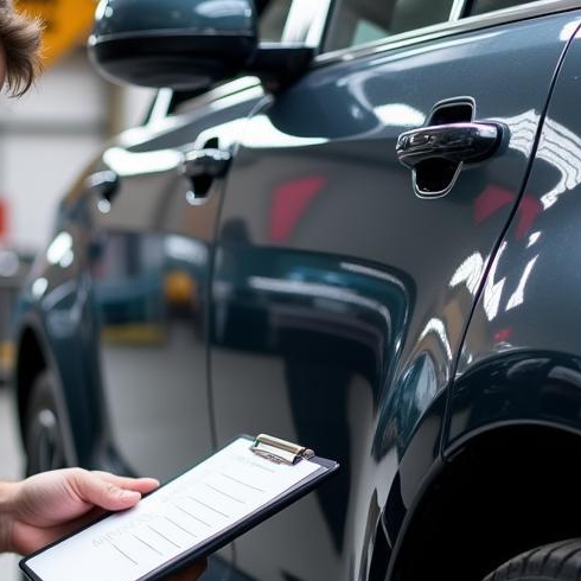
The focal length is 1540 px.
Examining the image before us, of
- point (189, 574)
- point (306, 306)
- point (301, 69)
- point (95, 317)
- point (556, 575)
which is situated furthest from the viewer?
point (95, 317)

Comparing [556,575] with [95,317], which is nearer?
[556,575]

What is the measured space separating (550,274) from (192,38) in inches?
38.2

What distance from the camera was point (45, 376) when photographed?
321cm

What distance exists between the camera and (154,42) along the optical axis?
2.13 metres

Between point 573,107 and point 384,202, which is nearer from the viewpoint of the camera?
point 573,107

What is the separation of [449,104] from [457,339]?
0.90ft

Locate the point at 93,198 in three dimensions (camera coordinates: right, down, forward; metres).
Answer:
(-0.38, -0.18, 2.97)

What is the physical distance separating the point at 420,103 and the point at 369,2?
55cm

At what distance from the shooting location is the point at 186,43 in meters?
2.12

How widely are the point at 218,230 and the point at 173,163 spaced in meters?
0.35

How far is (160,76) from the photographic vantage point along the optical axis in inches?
87.4

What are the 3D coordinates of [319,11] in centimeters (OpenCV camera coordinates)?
(4, -40, 224)

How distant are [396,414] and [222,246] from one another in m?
0.69

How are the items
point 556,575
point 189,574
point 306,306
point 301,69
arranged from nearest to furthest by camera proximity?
point 556,575
point 189,574
point 306,306
point 301,69

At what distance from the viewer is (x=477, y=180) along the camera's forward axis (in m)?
1.45

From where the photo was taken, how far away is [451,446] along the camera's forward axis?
138cm

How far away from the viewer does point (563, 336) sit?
1214mm

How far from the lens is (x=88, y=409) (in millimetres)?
2858

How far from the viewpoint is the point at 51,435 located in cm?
315

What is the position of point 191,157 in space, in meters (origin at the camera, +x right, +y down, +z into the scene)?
(-0.15, -0.20, 2.33)

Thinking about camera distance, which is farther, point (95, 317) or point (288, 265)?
point (95, 317)

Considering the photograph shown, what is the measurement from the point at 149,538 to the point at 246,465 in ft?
0.45
